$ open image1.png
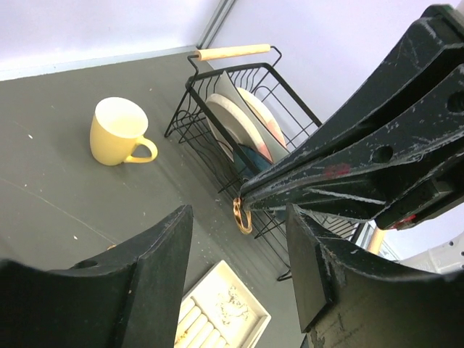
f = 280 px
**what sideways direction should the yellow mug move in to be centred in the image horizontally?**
right

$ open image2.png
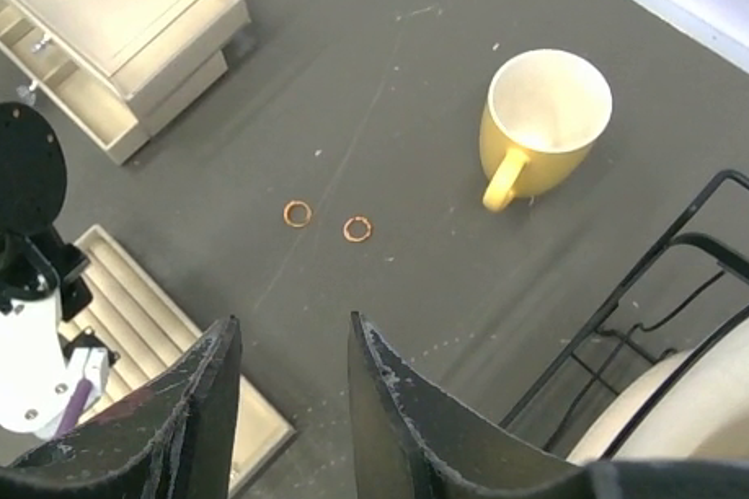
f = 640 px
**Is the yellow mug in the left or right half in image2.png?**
right

